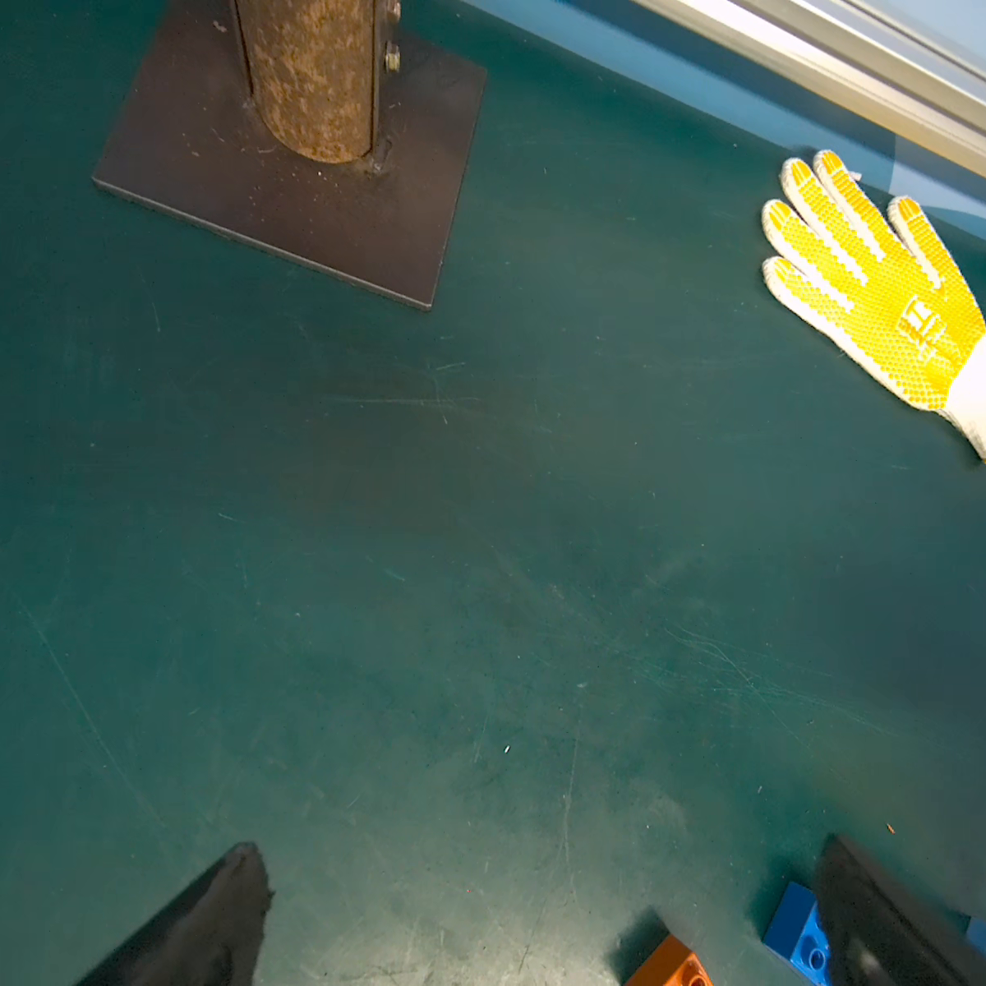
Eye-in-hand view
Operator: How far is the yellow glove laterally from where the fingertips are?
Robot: right: 227 mm
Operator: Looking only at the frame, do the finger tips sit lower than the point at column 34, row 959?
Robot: no
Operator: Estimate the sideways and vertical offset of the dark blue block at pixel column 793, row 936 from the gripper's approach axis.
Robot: right: 117 mm; down: 188 mm
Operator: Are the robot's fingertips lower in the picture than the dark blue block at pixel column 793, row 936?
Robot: no
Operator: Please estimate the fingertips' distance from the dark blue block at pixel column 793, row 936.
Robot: 237 mm
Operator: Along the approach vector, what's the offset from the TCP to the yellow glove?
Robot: 322 mm
